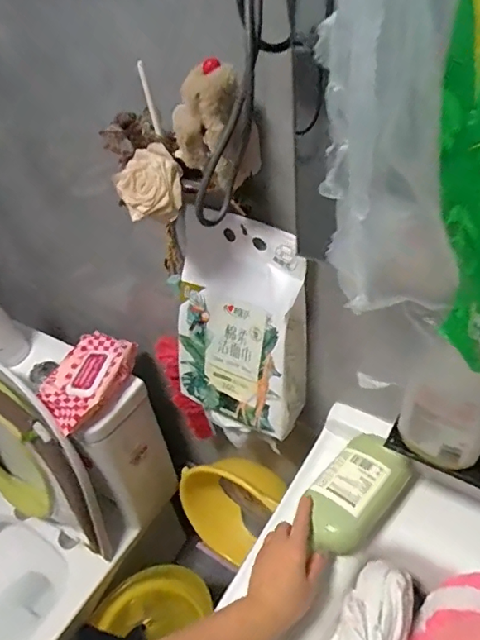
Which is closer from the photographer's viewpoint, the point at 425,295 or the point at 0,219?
the point at 425,295

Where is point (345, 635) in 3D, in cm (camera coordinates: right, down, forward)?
(11.9, 35.6, 54.5)

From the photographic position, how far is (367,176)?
29.6 cm

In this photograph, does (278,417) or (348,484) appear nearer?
(348,484)

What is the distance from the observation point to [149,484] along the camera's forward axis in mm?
1016

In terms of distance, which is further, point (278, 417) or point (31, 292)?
point (31, 292)

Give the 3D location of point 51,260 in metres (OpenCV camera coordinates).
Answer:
(-0.429, -0.135, 1.103)

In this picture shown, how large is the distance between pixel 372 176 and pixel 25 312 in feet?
3.31

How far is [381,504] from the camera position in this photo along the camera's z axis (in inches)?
23.44

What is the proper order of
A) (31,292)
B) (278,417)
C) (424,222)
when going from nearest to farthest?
1. (424,222)
2. (278,417)
3. (31,292)

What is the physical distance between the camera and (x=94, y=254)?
1120mm

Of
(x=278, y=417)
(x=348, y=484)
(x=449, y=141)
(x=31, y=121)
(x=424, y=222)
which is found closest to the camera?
(x=449, y=141)

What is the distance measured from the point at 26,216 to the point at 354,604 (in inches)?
37.21

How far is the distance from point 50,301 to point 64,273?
74mm

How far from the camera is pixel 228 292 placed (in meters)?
0.66

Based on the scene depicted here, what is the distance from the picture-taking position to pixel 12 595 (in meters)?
1.12

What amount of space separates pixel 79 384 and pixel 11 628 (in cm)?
68.6

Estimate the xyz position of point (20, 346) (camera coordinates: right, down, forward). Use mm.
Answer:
(-433, 53, 953)

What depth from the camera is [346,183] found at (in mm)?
313

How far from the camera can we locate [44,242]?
1.08m

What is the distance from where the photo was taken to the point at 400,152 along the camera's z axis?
27.4 centimetres

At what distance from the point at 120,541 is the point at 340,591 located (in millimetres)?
587
